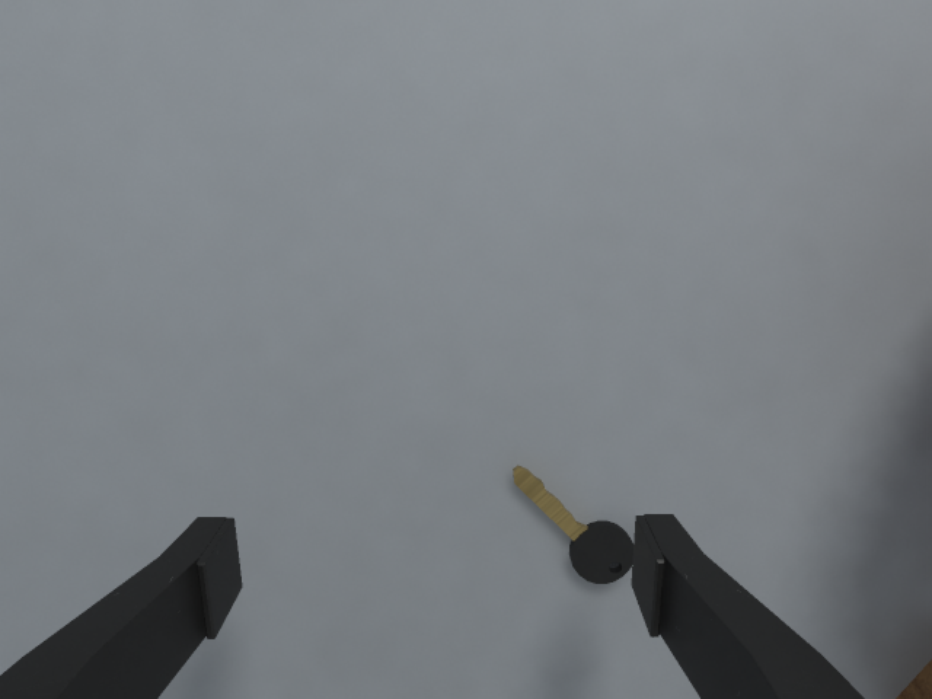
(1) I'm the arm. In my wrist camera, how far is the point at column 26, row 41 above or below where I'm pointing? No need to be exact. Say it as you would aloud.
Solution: up by twelve centimetres
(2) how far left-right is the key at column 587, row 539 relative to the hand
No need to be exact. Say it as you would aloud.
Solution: right by four centimetres
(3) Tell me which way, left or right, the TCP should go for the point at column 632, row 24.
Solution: right
